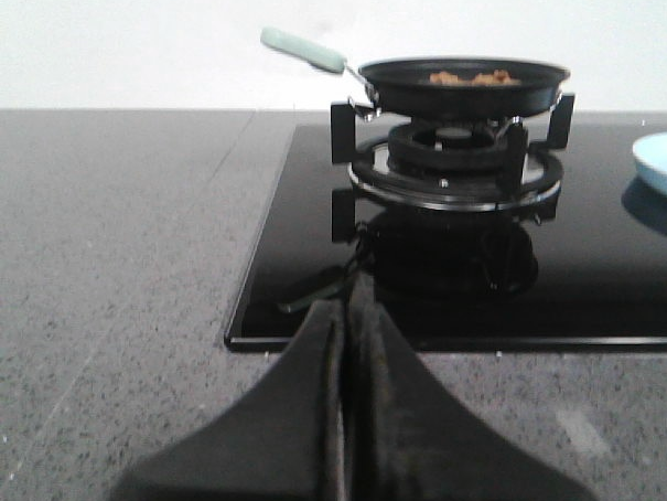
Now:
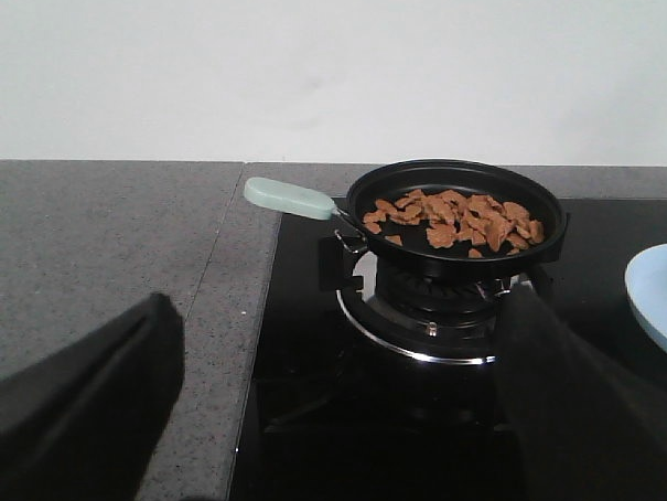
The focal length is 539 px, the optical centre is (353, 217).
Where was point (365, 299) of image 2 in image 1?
[377, 170]
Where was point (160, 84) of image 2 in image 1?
[176, 29]
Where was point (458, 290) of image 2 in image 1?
[468, 149]
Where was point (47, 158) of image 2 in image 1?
[66, 106]
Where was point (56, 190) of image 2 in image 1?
[75, 124]
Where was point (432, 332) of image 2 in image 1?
[446, 184]
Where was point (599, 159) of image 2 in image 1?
[600, 103]
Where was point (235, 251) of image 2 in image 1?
[248, 155]
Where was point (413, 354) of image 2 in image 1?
[427, 202]
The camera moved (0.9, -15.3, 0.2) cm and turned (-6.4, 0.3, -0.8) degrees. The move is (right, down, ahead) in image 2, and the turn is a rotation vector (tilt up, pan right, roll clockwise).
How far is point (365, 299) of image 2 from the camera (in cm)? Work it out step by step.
Match in image 1: (377, 170)
Lens distortion: small
Corrected for the turn = (377, 170) rotated by (6.4, -0.3, 0.8) degrees = (376, 109)
Disparity in y = 109 - 299 = -190 px
Pixels from centre = 109 - 217 = -108 px
Depth = (focal length * move down - pixels from centre * move ahead) / disparity = (539 * (-15.3) - (-108) * 0.2) / (-190) = (-8246.7 - (-21.6)) / (-190) = -8225.1 / (-190) = 43.3 cm
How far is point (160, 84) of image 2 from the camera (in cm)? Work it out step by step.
Match in image 1: (176, 29)
Lens distortion: small
Corrected for the turn = (176, 29) rotated by (6.4, -0.3, 0.8) degrees = (168, -45)
Disparity in y = -45 - 84 = -129 px
Pixels from centre = -45 - 217 = -262 px
Depth = (focal length * move down - pixels from centre * move ahead) / disparity = (539 * (-15.3) - (-262) * 0.2) / (-129) = (-8246.7 - (-52.4)) / (-129) = -8194.3 / (-129) = 63.5 cm
